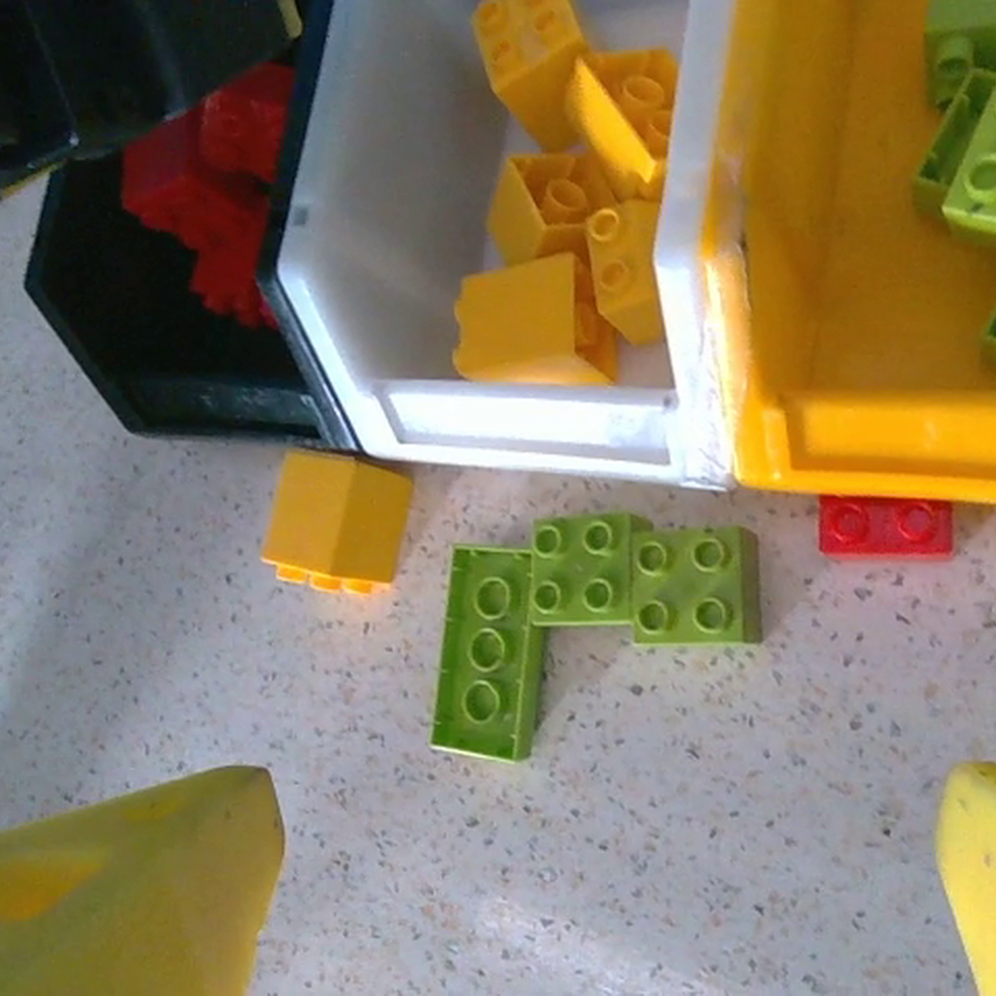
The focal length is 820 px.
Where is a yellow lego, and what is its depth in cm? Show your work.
Position in the image: (339, 507)
Endpoints: (323, 590), (352, 455)
Apparent span = √((352 - 323)² + (590 - 455)²) = 138 px
True span ≈ 4.6 cm
Depth = focal length · true span / apparent span = 820 · 4.6 / 138 = 27.3 cm
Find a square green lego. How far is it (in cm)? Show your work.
Position in the image: (696, 575)
Endpoints: (633, 586), (758, 586)
Apparent span = 758 - 633 = 125 px
True span ≈ 3.4 cm
Depth = focal length · true span / apparent span = 820 · 3.4 / 125 = 22.3 cm
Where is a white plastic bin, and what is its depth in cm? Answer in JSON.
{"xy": [409, 133], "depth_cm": 23.9}
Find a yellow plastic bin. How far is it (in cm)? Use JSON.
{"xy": [851, 306], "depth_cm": 22.7}
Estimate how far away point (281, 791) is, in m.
0.291
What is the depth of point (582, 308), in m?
0.238
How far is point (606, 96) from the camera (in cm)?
23.1
